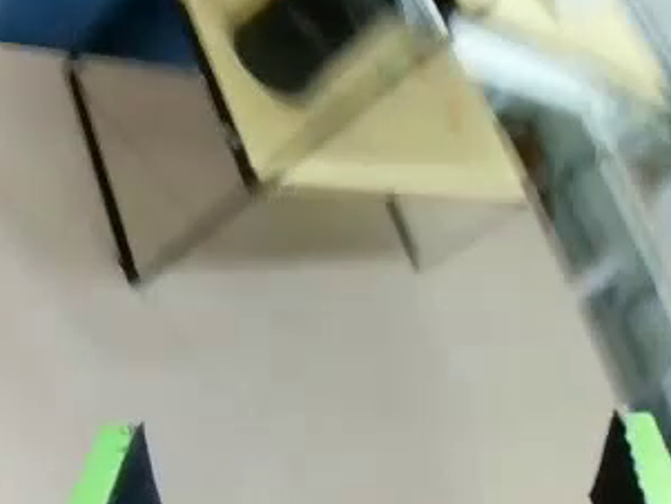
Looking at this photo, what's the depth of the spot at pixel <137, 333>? about 59.6 cm
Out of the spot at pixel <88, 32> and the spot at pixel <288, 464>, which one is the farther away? the spot at pixel <88, 32>
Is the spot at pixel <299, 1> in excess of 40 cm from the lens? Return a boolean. true
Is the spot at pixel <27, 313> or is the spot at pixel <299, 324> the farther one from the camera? the spot at pixel <299, 324>
